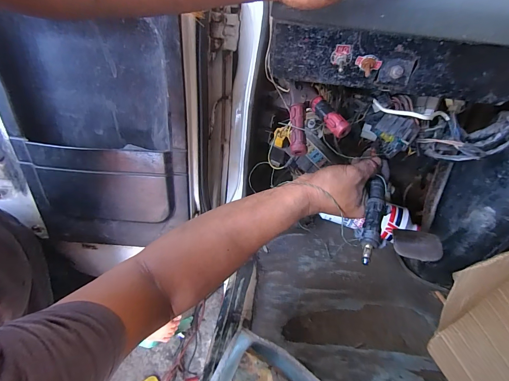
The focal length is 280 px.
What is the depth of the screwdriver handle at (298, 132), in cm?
38.6
